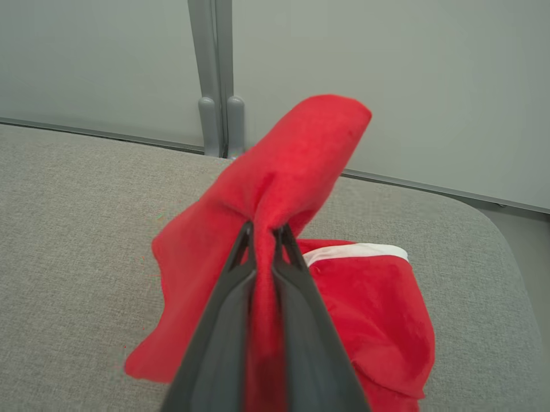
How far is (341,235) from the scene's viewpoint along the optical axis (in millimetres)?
315

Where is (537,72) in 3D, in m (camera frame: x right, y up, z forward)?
(0.381, 0.194, 0.415)

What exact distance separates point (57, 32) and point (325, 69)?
507 millimetres

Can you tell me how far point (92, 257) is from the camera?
25.4 cm

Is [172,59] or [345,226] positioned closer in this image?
[345,226]

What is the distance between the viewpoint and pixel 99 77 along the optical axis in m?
0.56

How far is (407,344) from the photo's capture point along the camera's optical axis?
0.22 metres

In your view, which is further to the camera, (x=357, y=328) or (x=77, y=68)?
(x=77, y=68)

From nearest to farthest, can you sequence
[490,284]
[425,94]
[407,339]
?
1. [407,339]
2. [490,284]
3. [425,94]

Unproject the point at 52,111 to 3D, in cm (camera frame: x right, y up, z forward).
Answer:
(-54.8, 23.4, 64.3)

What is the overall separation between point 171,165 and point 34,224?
0.498 feet

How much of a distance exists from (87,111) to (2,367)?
2.003 ft

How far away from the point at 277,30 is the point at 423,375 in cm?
48.4

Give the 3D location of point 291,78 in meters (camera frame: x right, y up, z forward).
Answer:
(0.030, 0.235, 0.520)

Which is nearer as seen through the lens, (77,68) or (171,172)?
(171,172)

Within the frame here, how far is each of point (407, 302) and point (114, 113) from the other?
69.2 centimetres

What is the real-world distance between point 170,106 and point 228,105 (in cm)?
13.2

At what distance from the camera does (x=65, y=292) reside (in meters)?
0.23

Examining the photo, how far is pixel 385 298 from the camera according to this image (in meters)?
0.24

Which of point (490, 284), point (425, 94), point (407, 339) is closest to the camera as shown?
point (407, 339)

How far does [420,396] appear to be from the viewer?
0.21m

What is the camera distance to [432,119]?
532mm

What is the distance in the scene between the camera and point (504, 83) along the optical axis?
443mm
